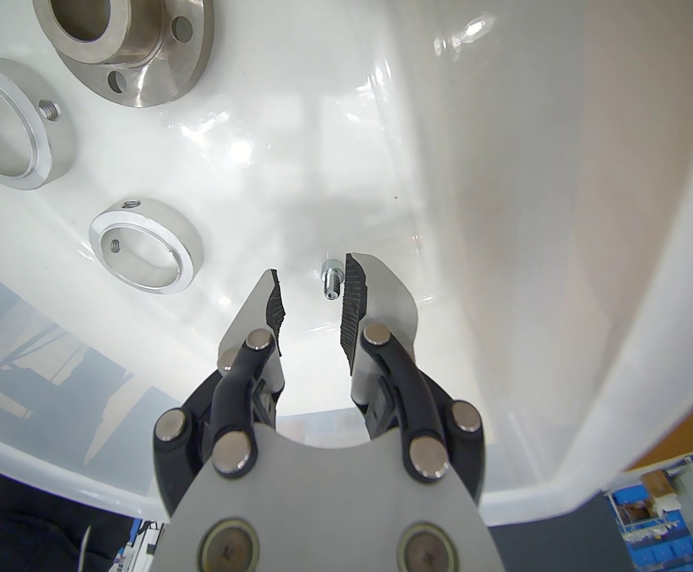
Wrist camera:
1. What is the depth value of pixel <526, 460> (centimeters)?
8.6cm
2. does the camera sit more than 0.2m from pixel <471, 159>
nope
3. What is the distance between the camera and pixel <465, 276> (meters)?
0.135m
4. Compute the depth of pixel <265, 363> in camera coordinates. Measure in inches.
3.1in
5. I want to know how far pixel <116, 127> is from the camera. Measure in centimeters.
9.9cm
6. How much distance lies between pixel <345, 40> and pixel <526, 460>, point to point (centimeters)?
15.4cm
